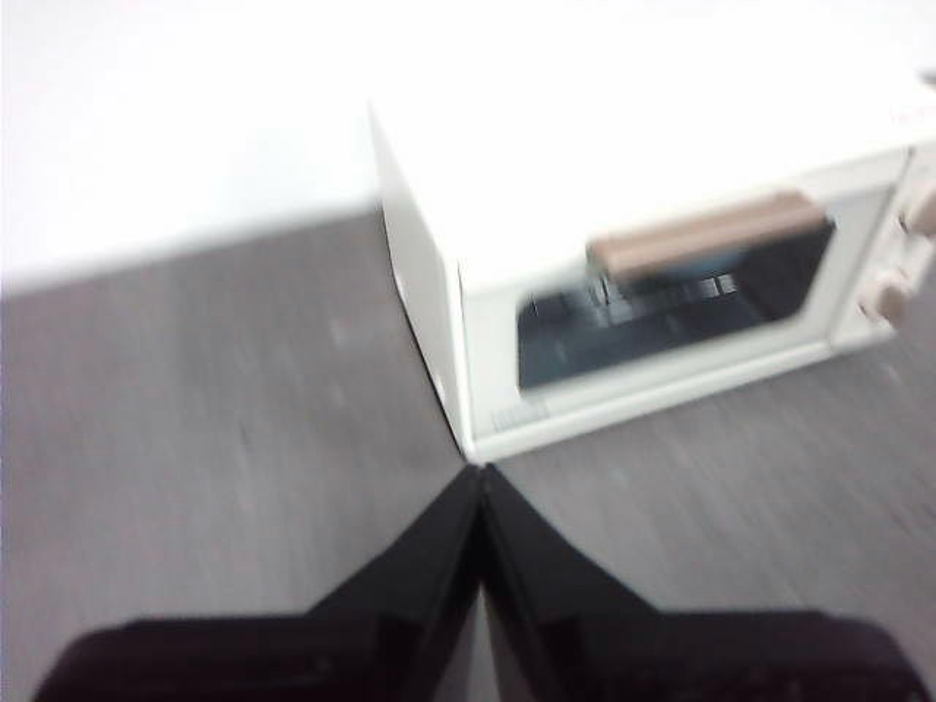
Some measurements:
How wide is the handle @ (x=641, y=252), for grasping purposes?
0.022 m
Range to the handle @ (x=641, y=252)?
0.360 m
